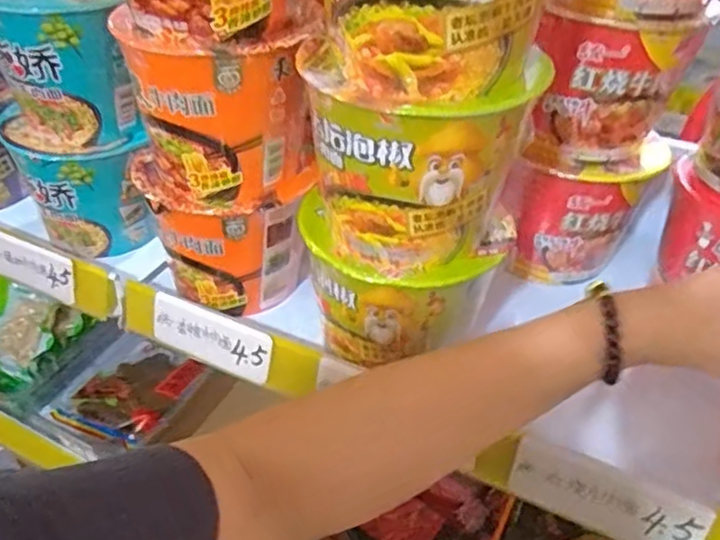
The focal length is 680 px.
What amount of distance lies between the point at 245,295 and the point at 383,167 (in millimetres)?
188

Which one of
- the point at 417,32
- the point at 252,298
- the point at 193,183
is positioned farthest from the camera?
the point at 252,298

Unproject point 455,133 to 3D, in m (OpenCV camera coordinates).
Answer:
(0.046, -0.066, 0.336)

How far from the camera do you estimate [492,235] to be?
1.415 feet

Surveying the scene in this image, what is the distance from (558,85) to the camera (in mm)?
483

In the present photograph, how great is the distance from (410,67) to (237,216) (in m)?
0.166

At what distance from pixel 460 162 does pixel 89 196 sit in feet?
0.996

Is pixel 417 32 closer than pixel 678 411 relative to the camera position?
Yes

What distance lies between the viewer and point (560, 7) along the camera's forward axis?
18.27 inches

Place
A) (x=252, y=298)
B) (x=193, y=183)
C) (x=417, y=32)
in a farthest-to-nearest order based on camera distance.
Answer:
(x=252, y=298), (x=193, y=183), (x=417, y=32)

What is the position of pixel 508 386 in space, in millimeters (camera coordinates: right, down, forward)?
(72, 57, 336)

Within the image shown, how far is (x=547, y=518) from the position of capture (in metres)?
0.702

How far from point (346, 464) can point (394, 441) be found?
27 mm

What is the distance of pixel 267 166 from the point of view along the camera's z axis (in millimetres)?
438

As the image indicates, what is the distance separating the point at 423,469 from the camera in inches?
13.76

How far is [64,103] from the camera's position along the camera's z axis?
46.2 centimetres

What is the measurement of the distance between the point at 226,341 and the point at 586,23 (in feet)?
1.045

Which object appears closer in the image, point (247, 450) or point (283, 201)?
point (247, 450)

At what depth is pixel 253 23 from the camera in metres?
0.386

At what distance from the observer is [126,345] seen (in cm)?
85.5

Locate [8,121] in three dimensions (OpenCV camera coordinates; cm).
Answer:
(-27.4, -11.6, 50.8)

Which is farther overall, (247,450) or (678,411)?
(678,411)

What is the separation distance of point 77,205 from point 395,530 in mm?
434
